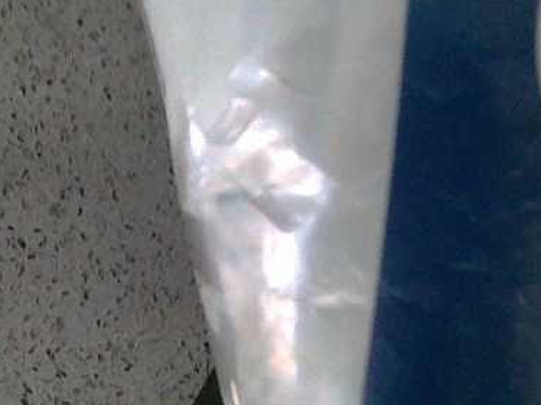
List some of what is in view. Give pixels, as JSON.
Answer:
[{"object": "tennis can", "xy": [297, 239]}]

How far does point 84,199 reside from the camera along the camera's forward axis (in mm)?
153

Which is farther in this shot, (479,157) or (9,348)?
(9,348)

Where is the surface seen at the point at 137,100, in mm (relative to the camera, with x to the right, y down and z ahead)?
(-36, -28, 154)

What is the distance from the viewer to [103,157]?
0.503 feet

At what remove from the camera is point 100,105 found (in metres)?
0.15

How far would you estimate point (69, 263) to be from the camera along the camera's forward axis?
15.2cm

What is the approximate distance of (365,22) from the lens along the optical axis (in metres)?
0.07

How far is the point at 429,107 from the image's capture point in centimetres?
7.3

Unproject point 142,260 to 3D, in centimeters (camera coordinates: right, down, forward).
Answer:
(-3.4, 1.6, 15.2)

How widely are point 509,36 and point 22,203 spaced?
0.417 feet

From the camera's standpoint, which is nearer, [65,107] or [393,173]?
[393,173]

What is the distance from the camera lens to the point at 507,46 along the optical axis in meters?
0.07

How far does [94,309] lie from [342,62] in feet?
0.35

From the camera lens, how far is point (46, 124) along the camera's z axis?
154mm

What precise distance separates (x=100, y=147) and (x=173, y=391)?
2.70 inches

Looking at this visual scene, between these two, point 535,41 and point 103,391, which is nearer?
point 535,41
